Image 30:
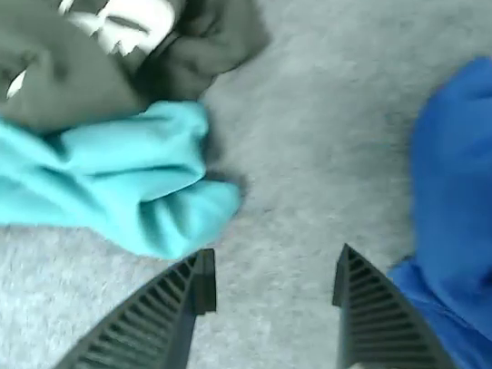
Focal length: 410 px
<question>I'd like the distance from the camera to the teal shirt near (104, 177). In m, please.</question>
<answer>Around 0.242 m.</answer>
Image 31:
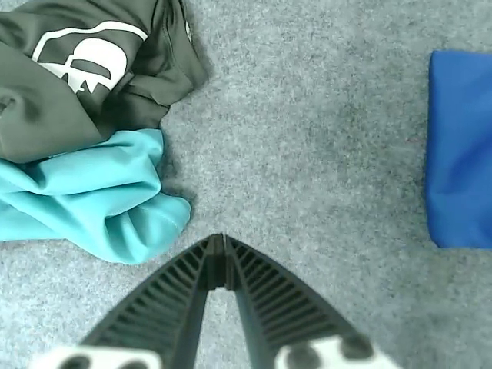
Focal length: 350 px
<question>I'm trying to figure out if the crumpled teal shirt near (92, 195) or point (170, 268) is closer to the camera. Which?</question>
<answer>Point (170, 268).</answer>
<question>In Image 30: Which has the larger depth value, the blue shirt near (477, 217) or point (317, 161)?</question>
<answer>Point (317, 161).</answer>
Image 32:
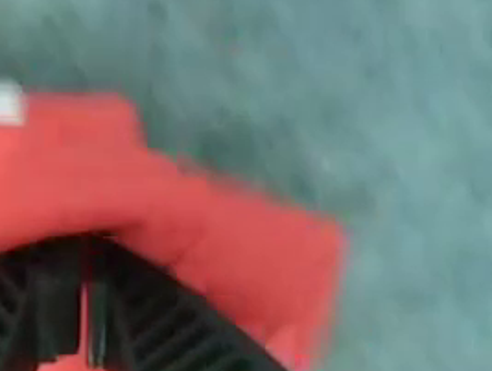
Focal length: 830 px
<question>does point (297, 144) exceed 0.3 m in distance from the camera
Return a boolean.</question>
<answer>False</answer>
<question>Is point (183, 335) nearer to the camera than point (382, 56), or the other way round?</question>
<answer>Point (183, 335).</answer>
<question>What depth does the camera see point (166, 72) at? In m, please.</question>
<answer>Around 0.145 m.</answer>
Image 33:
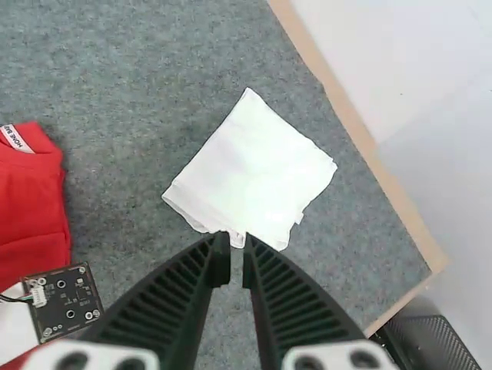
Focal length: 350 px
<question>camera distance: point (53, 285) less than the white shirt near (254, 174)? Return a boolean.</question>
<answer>True</answer>
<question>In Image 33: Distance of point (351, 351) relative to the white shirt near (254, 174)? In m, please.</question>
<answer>Around 0.325 m.</answer>
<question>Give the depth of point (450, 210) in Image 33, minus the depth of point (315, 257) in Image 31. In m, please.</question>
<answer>0.220 m.</answer>
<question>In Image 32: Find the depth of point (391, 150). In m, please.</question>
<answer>Around 0.155 m.</answer>
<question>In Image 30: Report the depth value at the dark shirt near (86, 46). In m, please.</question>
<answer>Around 0.228 m.</answer>
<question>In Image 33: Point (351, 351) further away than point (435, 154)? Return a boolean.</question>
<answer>False</answer>
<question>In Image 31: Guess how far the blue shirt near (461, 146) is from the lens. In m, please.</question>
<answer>Around 0.258 m.</answer>
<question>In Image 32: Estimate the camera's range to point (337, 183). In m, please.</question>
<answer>Around 0.156 m.</answer>
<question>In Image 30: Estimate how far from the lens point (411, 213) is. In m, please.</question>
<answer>Around 0.263 m.</answer>
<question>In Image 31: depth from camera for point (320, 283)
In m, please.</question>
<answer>Around 0.274 m.</answer>
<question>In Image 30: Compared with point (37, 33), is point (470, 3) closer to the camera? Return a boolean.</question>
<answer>False</answer>
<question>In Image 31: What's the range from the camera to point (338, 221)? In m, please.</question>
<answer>Around 0.274 m.</answer>
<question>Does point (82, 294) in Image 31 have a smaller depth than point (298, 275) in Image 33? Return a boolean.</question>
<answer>False</answer>
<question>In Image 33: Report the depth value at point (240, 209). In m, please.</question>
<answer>Around 0.373 m.</answer>
